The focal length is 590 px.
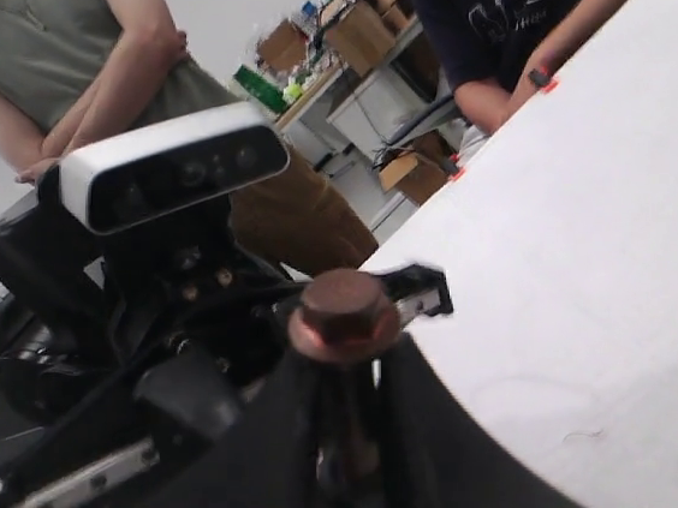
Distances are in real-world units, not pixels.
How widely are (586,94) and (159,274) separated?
44.9 cm

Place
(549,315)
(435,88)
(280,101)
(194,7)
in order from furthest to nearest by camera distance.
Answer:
(194,7) > (280,101) > (435,88) > (549,315)

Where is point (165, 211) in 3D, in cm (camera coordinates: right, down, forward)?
(-4.9, -1.2, 16.7)

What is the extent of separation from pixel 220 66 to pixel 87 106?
2.290m

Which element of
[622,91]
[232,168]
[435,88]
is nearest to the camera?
[232,168]

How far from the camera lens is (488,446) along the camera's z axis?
0.083 metres

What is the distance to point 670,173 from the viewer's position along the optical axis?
0.360m

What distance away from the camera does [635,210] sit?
36.1 cm

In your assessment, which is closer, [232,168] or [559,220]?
[232,168]

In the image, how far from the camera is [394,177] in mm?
1833

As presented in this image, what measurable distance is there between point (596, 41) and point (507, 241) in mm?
262

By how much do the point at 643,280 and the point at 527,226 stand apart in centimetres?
12.5

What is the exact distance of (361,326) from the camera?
0.327 feet

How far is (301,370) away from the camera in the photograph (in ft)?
0.334

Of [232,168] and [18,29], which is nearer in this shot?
[232,168]

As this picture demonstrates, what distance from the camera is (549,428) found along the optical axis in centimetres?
30.1

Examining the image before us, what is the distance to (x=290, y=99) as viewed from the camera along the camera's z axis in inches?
91.84

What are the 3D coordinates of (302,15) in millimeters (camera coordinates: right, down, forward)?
(-178, -1159, 2817)

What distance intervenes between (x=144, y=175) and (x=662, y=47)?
0.462 m

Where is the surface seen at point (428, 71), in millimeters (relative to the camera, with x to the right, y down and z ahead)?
(318, -650, 2068)

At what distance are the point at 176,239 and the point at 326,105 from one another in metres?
2.383

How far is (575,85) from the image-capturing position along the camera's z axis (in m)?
0.536

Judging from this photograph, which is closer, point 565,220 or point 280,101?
point 565,220
